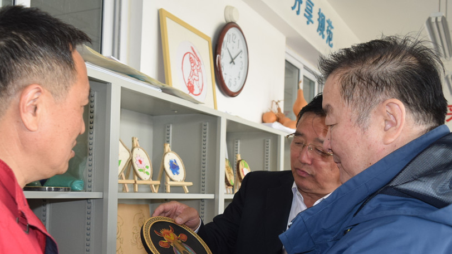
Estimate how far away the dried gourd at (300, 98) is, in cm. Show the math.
Endpoints: (301, 81), (293, 113)
True span ≈ 24.5 cm
Span in pixels = sqrt((301 - 293)^2 + (113 - 81)^2) = 33 px
Focal length ≈ 500 px
Depth = focal length * true span / span in pixels = 500 * 24.5 / 33 = 371.2 cm
